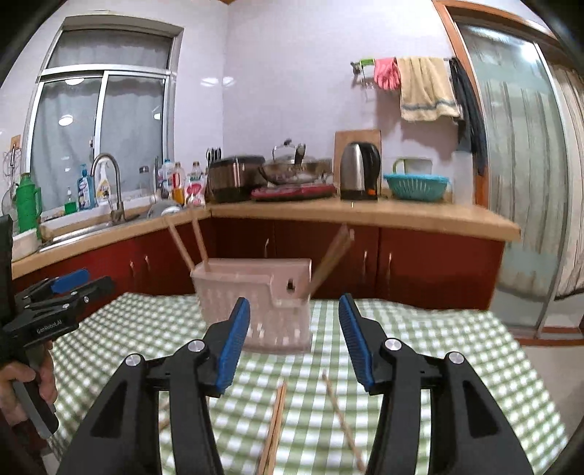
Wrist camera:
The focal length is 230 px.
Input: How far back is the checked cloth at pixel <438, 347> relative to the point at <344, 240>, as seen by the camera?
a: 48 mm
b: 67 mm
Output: b
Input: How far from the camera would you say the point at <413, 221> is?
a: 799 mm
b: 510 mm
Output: b
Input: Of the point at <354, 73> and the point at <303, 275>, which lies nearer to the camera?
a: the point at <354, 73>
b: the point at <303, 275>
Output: b
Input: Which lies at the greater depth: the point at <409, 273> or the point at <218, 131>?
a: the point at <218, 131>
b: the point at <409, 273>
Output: a
